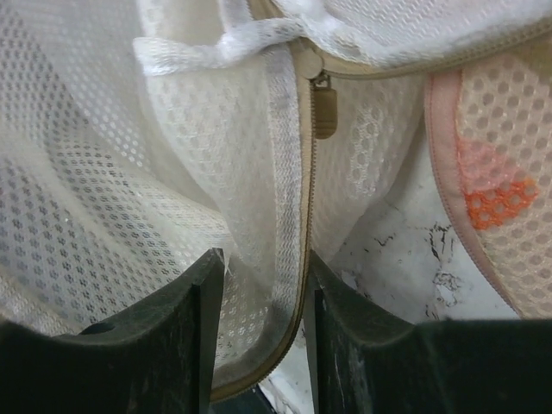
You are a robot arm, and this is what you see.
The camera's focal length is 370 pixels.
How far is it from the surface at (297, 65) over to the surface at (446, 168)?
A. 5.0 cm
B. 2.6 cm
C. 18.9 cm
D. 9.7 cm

A.

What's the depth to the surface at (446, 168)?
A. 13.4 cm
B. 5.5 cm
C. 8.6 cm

C.

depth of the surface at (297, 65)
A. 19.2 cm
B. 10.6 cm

B.

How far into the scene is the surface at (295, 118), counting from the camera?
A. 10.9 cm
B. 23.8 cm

A.

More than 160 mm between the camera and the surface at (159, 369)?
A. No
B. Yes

A.

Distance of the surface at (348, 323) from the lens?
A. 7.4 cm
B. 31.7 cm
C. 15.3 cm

A.

